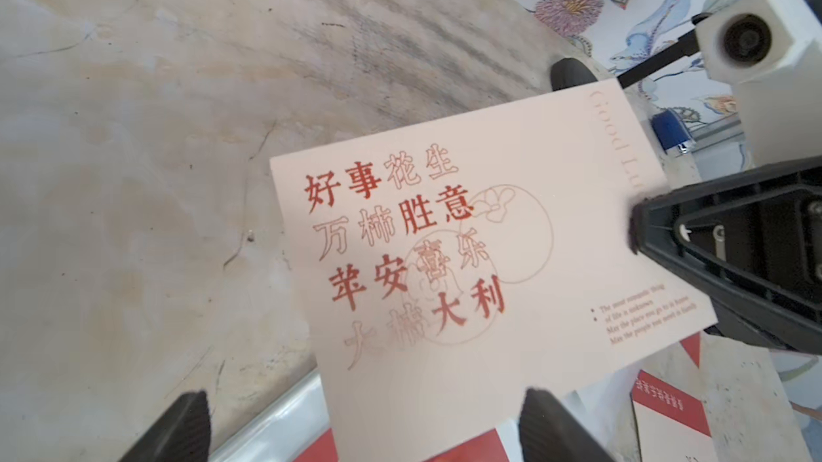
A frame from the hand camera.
Is the pale pink card at (476, 289) on the gripper's line, within 1 cm? Return JSON.
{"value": false}
how far forward must the claw go to be level with the pale pink card at (476, 289)
[cm] No need to be exact. Return JSON.
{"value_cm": 4}
